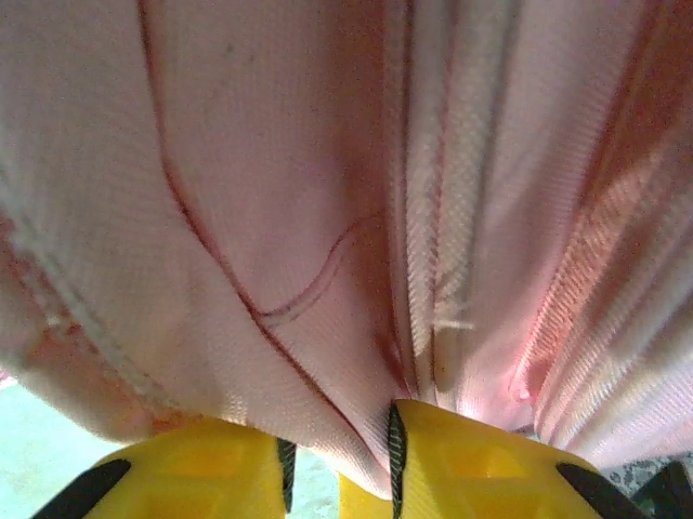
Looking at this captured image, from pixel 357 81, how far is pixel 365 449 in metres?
0.07

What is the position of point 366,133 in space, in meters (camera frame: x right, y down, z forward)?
(0.004, -0.021, 0.068)

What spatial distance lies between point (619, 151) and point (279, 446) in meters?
0.08

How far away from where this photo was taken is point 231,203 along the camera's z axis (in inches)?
2.48

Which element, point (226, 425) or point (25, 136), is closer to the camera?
point (25, 136)

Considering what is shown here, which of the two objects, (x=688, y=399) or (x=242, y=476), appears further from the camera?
(x=688, y=399)

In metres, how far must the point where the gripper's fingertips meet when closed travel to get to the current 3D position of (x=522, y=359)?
0.04

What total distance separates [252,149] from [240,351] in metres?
0.03

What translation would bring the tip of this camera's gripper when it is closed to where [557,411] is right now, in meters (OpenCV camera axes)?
(0.049, -0.001, 0.002)

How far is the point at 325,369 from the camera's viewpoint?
0.08 meters

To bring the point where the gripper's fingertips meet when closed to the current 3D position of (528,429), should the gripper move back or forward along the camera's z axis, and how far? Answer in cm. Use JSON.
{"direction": "forward", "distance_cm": 2.4}

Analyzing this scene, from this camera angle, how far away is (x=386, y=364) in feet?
0.28

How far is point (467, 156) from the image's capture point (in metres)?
0.06

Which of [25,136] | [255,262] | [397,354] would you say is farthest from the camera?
[397,354]

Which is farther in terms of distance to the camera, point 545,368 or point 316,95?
point 545,368

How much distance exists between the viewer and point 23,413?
0.452 feet

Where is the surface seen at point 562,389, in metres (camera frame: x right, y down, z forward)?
(0.049, 0.028, 0.092)

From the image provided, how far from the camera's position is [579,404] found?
9.0 centimetres

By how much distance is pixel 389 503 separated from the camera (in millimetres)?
142

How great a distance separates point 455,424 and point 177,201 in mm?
60

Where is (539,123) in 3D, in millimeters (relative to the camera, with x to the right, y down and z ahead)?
(30, -21, 64)

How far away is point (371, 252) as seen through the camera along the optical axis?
7.8cm

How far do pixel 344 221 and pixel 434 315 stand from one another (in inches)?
0.97

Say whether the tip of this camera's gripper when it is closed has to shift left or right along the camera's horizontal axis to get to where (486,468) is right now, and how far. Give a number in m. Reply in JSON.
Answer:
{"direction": "right", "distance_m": 0.024}

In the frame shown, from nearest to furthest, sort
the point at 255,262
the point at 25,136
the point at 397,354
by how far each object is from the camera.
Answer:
the point at 25,136, the point at 255,262, the point at 397,354

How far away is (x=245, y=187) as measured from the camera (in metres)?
0.06

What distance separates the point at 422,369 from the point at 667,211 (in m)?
0.05
